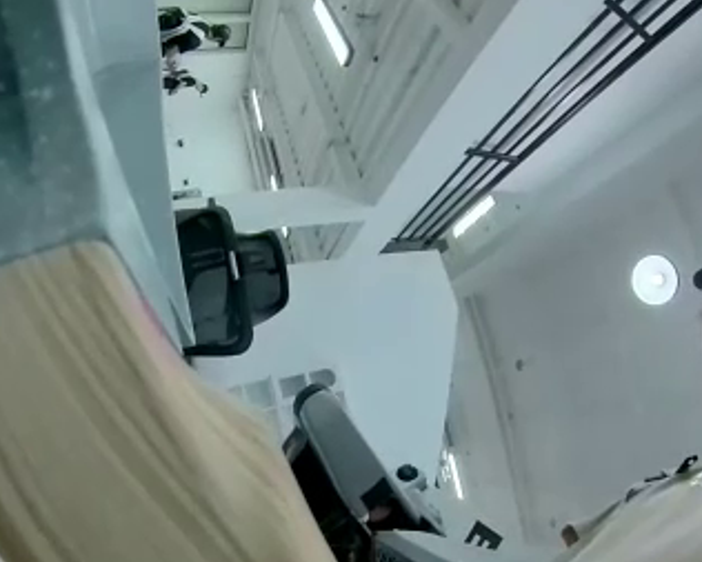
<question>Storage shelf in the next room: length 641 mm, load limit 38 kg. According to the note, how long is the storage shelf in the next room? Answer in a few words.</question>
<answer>641 mm</answer>
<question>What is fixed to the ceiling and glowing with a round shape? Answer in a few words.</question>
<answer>a round white light</answer>
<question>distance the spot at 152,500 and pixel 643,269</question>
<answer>~13.5 feet</answer>
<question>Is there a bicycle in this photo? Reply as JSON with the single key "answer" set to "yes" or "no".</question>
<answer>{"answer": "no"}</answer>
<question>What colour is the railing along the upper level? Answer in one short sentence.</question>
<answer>The railing is black.</answer>
